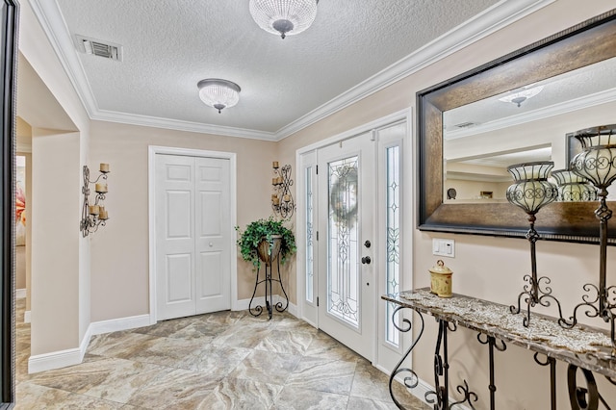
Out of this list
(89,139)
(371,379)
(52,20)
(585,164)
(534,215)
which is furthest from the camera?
(89,139)

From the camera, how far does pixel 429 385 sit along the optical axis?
2.21 meters

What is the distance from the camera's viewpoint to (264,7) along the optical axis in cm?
153

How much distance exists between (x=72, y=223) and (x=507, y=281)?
3403 millimetres

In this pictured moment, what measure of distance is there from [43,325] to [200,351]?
134 cm

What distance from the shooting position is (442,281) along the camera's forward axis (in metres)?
1.93

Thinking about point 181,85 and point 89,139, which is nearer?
point 181,85

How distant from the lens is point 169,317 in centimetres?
393

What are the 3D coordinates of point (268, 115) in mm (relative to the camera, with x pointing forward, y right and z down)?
(3664, -463, -1044)

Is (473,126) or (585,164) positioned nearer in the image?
(585,164)

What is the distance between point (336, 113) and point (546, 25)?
191 centimetres

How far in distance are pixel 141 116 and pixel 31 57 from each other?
7.21 feet

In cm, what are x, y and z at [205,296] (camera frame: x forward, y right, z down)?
(417, -135, 121)

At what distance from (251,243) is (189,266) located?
0.88m

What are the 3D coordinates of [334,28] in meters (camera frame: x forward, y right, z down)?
(1.95, 0.16, -1.09)

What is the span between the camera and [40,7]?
1.65 meters

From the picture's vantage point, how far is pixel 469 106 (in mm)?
1965

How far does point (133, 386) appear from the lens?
2.48 metres

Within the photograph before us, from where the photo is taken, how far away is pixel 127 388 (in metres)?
2.46

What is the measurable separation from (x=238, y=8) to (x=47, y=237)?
8.26 ft

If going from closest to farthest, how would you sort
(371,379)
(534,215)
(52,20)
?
(534,215) → (52,20) → (371,379)

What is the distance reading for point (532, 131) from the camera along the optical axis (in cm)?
165

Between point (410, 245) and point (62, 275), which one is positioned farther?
point (62, 275)
